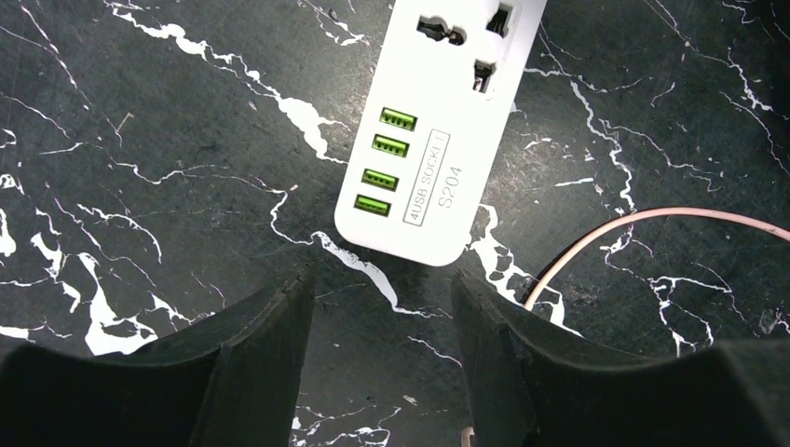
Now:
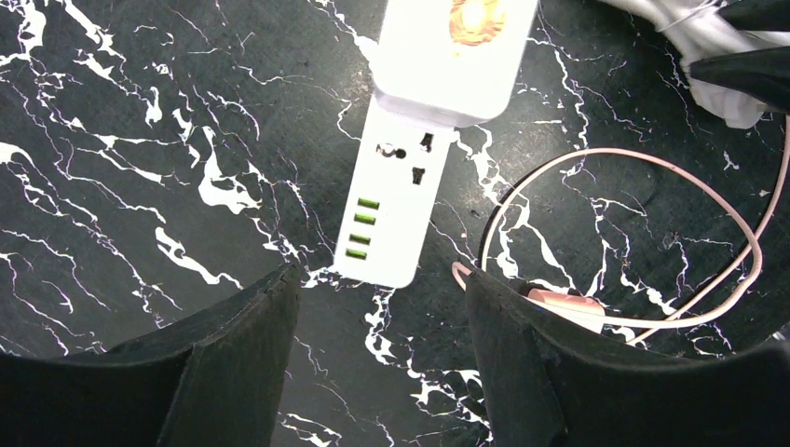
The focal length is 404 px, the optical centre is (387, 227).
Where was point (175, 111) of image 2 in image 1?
[35, 237]
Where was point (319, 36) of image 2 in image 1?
[227, 107]
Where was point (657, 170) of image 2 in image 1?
[738, 229]
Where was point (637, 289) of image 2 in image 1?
hidden
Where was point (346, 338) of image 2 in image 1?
out of view
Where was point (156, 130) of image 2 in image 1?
[11, 268]
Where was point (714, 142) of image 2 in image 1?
out of view
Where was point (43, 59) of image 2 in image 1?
out of view
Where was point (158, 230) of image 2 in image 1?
hidden
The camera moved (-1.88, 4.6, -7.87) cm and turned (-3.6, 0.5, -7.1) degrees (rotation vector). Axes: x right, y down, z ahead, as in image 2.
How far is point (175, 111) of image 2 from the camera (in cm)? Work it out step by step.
Match in image 1: (35, 237)
Lens distortion: small
Without the rotation = (35, 237) rotated by (3.6, -0.5, 7.1) degrees = (30, 167)
Disparity in x = 30 - 175 = -145 px
Pixels from centre = 30 - 387 = -357 px
Depth = (focal length * move right - pixels from centre * move ahead) / disparity = (404 * (-1.88) - (-357) * (-7.87)) / (-145) = (-759.52 - 2809.59) / (-145) = -3569.11 / (-145) = 24.6 cm
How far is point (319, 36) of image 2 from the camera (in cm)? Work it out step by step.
Match in image 1: (227, 107)
Lens distortion: small
Without the rotation = (227, 107) rotated by (3.6, -0.5, 7.1) degrees = (237, 59)
Disparity in x = 237 - 319 = -82 px
Pixels from centre = 237 - 387 = -150 px
Depth = (focal length * move right - pixels from centre * move ahead) / disparity = (404 * (-1.88) - (-150) * (-7.87)) / (-82) = (-759.52 - 1180.5) / (-82) = -1940.02 / (-82) = 23.7 cm
